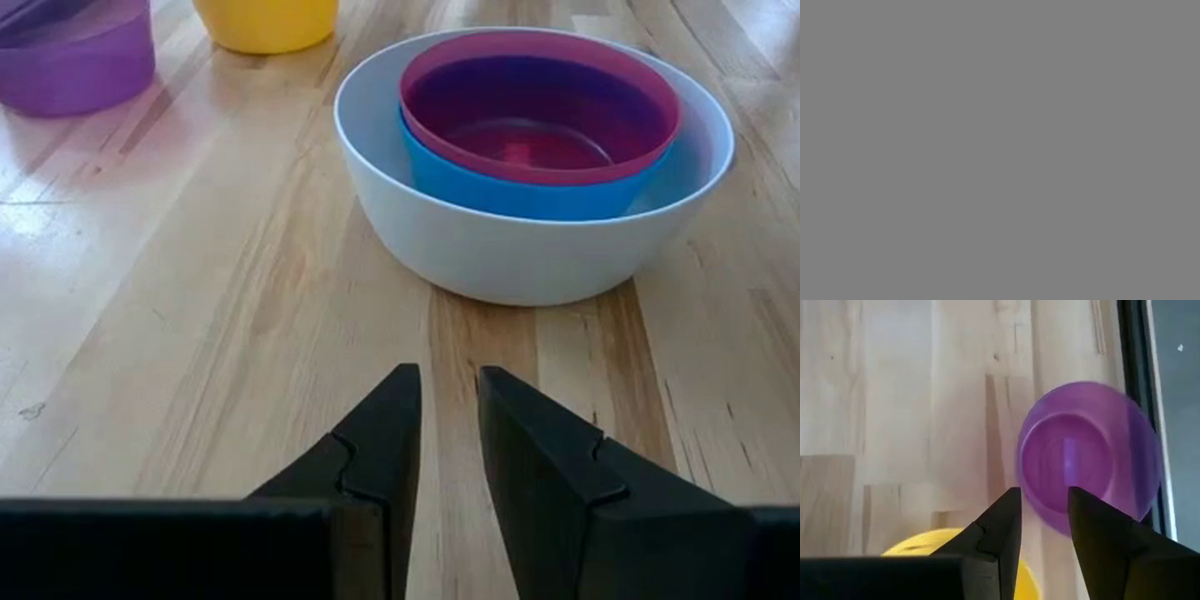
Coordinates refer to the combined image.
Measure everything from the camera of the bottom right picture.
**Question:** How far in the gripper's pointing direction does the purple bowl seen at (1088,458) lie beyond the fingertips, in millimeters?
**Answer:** ~135 mm

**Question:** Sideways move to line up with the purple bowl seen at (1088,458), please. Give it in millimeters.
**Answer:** 51 mm to the right

